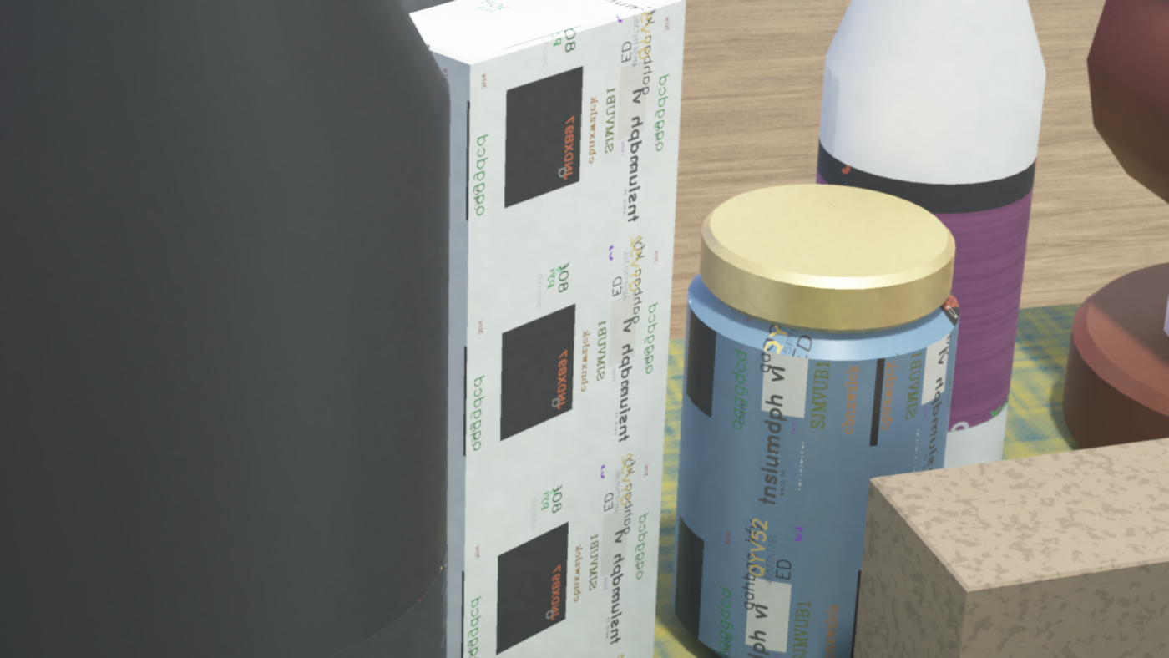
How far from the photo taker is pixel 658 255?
0.599 m

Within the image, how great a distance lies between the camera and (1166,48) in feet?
2.422

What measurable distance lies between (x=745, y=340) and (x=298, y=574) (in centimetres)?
26.4

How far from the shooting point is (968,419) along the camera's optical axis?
70.5 cm

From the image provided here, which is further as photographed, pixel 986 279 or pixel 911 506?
pixel 986 279

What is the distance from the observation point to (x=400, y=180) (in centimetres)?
36.0

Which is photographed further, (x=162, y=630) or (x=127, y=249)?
(x=162, y=630)

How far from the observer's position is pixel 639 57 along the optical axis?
570mm

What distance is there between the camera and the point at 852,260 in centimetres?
61.9

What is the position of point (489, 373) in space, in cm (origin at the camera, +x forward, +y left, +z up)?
(56.8, 2.1, -1.0)

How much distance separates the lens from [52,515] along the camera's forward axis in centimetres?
36.1

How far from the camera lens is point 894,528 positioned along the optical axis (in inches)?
23.66

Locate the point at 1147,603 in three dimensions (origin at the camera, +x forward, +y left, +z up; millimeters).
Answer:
(584, -131, -64)

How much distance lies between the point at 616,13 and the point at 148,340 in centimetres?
23.6

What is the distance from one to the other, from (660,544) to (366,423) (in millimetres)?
359

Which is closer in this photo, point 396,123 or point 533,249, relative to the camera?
point 396,123

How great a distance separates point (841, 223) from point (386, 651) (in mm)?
278
